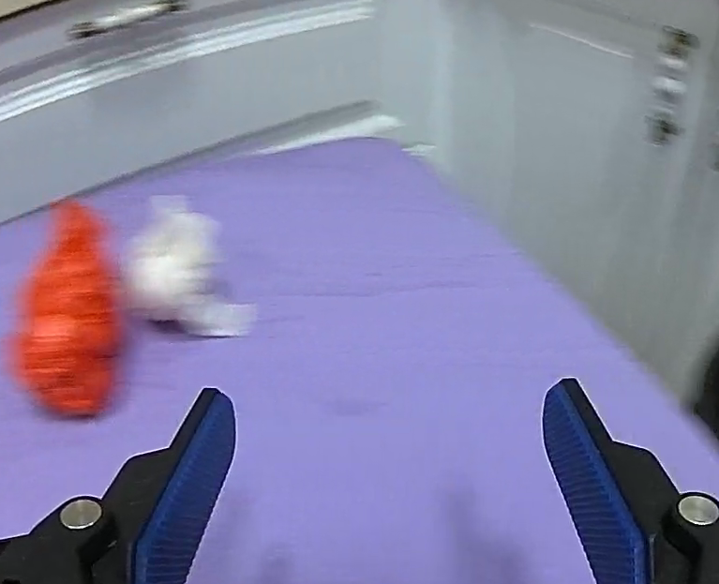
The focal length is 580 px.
The scene depth at the point at (583, 486) is 8.9 centimetres.
Of the point at (236, 187) and the point at (529, 534), the one nearer the lens is the point at (529, 534).
The point at (365, 244) has a depth from the camera of 30.1 centimetres.
In this image, the depth of the point at (624, 228) is roughly 61.2 centimetres.
In camera coordinates, the point at (306, 196) has a depth of 34.1 centimetres.
